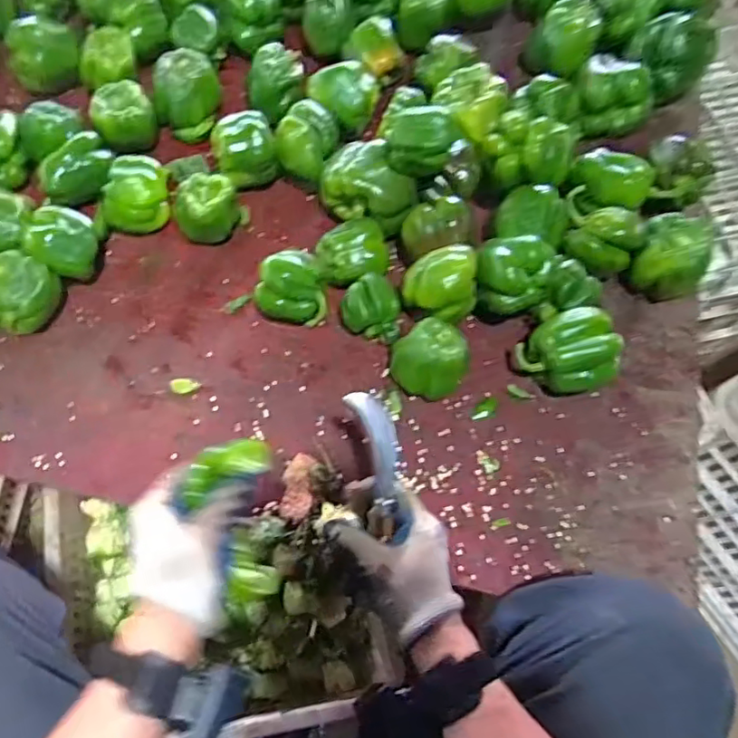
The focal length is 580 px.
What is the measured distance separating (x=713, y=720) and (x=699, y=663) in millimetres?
41

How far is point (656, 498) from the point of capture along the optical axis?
62.5 cm

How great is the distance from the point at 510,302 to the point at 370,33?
0.389 meters

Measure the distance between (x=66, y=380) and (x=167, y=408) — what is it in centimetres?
11.5

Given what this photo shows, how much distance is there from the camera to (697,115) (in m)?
0.838

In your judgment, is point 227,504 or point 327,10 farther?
point 327,10

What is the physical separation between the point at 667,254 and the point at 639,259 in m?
0.030

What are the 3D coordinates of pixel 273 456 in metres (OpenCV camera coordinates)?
(-0.105, 0.093, 0.581)

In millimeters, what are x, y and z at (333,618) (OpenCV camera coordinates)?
(-46, 277, 615)

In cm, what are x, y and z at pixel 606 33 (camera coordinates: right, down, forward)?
(27.8, -41.2, 83.2)

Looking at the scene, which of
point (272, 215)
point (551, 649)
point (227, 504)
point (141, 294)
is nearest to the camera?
point (227, 504)

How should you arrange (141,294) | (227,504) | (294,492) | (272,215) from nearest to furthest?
(227,504), (294,492), (141,294), (272,215)

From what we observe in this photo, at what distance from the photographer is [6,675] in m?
0.346

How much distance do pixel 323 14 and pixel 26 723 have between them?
0.825m

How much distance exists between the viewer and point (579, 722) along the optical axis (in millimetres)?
444

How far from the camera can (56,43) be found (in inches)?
26.58

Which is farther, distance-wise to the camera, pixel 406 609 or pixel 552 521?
pixel 552 521

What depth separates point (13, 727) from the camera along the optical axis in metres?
0.334

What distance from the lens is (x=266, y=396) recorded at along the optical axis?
60.9 centimetres

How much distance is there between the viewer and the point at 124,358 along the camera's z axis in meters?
0.594

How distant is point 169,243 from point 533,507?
494 mm

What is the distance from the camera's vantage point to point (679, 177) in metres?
0.733

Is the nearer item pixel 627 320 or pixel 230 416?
pixel 230 416
